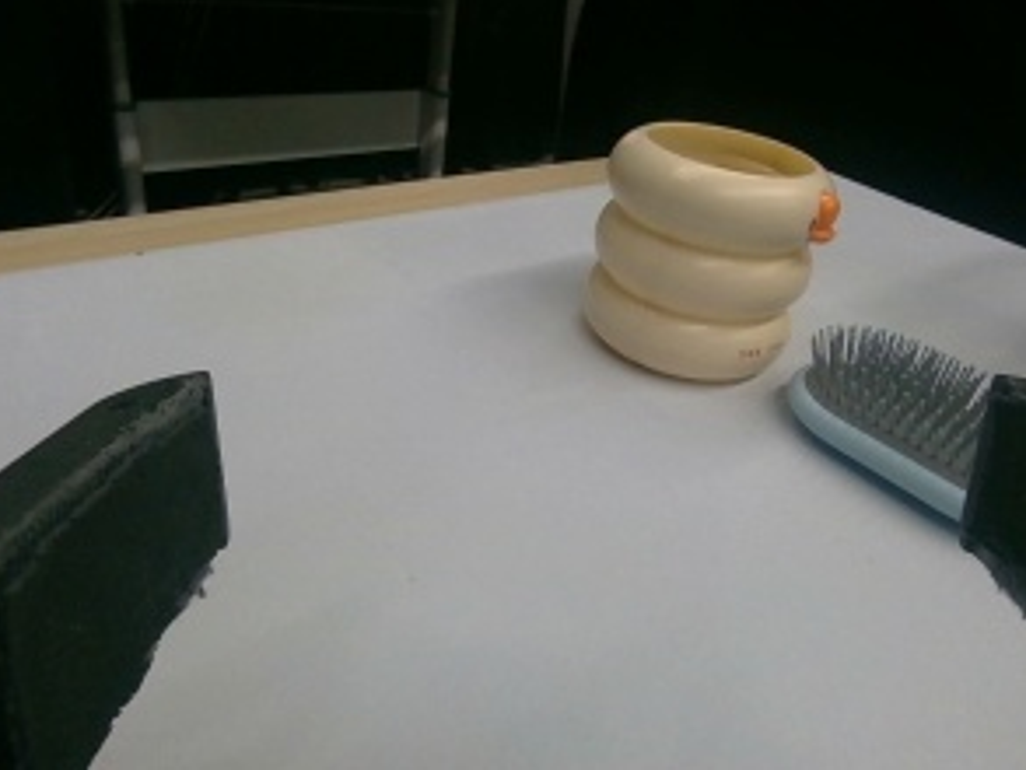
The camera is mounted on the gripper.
Can you estimate how wide the cup actually is? (Unit: millimetres) Answer: about 98 millimetres
If I'm looking through this camera, how far away is the cup? (Unit: millimetres) Answer: about 323 millimetres
